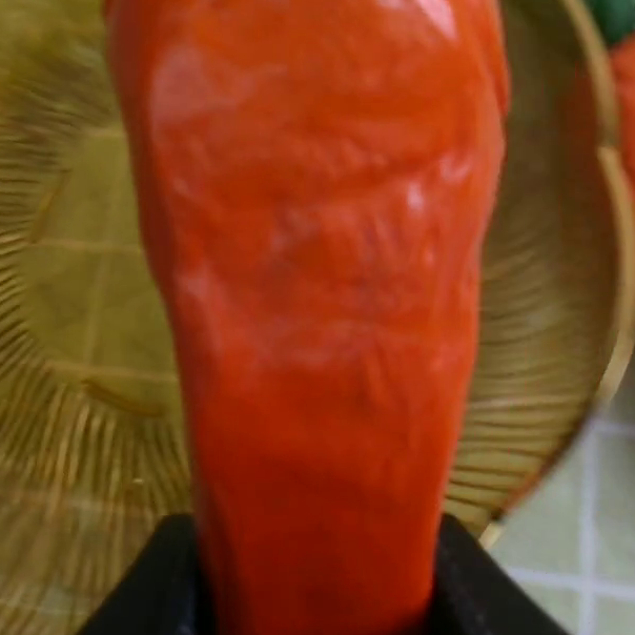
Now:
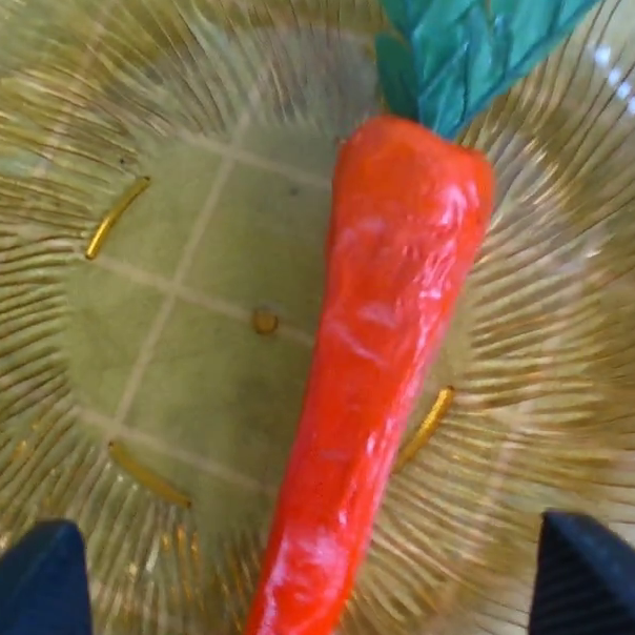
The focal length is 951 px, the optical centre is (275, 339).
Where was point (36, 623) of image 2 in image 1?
on the gripper
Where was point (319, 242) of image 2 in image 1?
hidden
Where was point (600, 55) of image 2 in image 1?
out of view
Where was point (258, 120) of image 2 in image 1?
hidden
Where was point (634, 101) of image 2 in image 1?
hidden
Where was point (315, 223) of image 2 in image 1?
hidden
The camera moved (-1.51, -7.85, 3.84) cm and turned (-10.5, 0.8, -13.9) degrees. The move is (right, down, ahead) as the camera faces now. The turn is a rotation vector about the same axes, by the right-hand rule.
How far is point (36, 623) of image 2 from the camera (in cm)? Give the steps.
In image 1: it moves with the camera, so can't triangulate
Estimated depth ≈ 9.7 cm
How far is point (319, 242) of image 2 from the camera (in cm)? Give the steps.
In image 1: hidden, so can't triangulate
Estimated depth ≈ 23.8 cm
